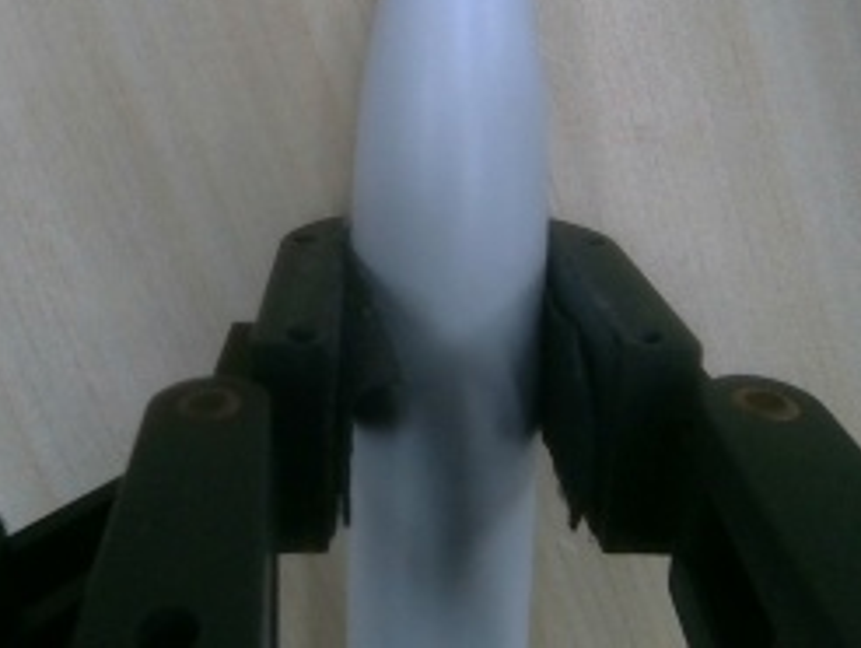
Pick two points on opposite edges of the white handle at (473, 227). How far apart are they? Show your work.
True size ≈ 2.1 cm
Endpoints: (355, 226), (544, 228)
Size in pixels = √((544 − 355)² + (228 − 226)²) = 189 px
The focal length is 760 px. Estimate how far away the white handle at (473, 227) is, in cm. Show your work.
Depth = focal length × true size ÷ size in pixels = 760 × 2.1 ÷ 189 = 8.4 cm
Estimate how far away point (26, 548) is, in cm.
6.3
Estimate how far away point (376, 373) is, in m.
0.087
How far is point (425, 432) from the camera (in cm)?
8.7
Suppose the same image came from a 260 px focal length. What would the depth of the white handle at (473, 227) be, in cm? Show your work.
Depth = focal length × true size ÷ size in pixels = 260 × 2.1 ÷ 189 = 2.9 cm
